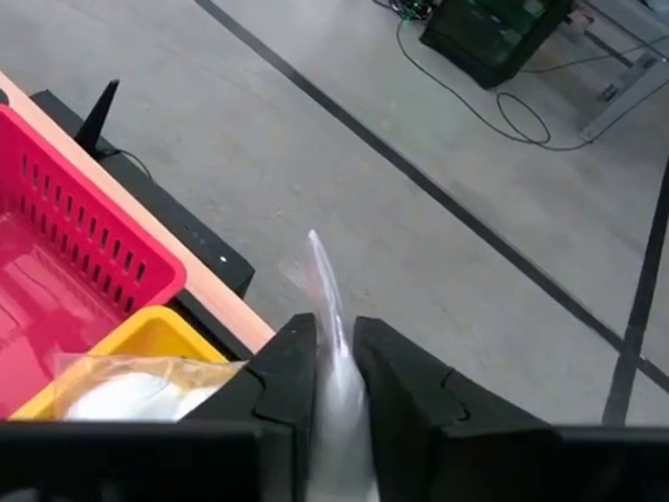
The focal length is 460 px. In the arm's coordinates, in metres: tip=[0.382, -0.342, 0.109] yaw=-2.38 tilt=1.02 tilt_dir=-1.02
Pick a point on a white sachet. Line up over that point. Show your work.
White sachet: at (325, 335)
Spot straight below the gripper: (232, 442)
Gap right in the image ≈ -0.007 m, ignoring height (the point only appears right of the landing spot because of the viewpoint)
Gap up in the image ≈ -0.006 m, ignoring height (the point only appears above the landing spot because of the viewpoint)
Image right, in the arm's axes = (cos(yaw), sin(yaw)) = (cos(-2.38), sin(-2.38)) = (-0.724, -0.690)
Image up, in the arm's axes = (-sin(yaw), cos(yaw)) = (0.690, -0.724)
Move = gap right × image right + gap up × image up = -0.007 × (-0.724, -0.690) + (-0.006) × (0.690, -0.724) = (0.001, 0.009) m
Target = tip + move = (0.382, -0.342) + (0.001, 0.009) = (0.383, -0.333) m
Length of the move = √(0.001² + 0.009²) = 0.009 m
Already lined up (within 0.02 m)? 0.009 < 0.02, so yes
